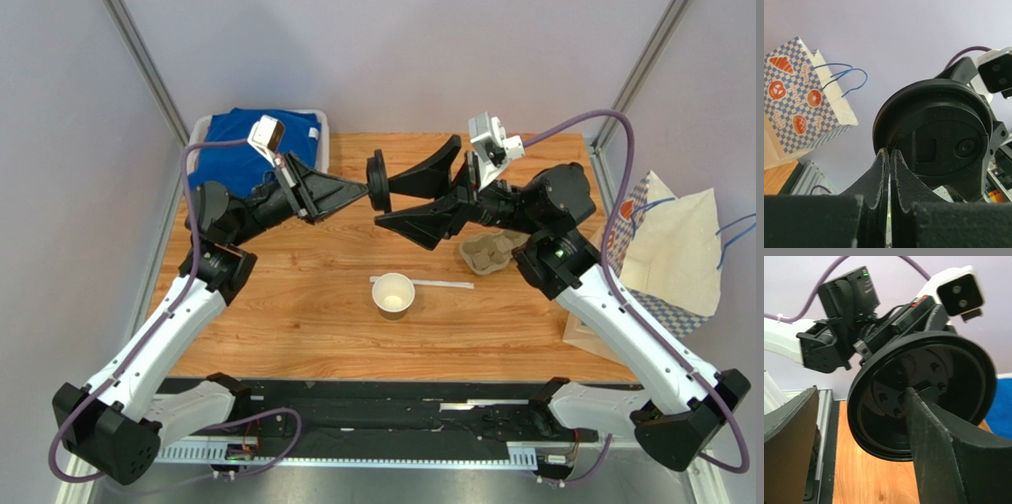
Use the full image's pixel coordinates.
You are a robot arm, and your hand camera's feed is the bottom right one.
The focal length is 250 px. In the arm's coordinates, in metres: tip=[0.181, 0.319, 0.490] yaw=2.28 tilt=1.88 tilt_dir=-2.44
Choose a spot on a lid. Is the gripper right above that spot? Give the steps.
Lid: at (957, 373)
Going straight down, the gripper lands at: (860, 395)
Offset right in the picture ≈ 0.061 m
Offset up in the picture ≈ 0.008 m
Picture right, in the arm's axes = (cos(yaw), sin(yaw)) = (cos(2.28), sin(2.28)) = (-0.651, 0.759)
Picture up, in the arm's axes = (-sin(yaw), cos(yaw)) = (-0.759, -0.651)
Move = offset right × picture right + offset up × picture up = 0.061 × (-0.651, 0.759) + 0.008 × (-0.759, -0.651) = (-0.046, 0.041) m
Goal = tip + move = (0.181, 0.319) + (-0.046, 0.041) = (0.135, 0.360) m
Distance to move = √((-0.046)² + 0.041²) = 0.062 m
Lined up (within 0.02 m)? 0.062 ≥ 0.02, so no
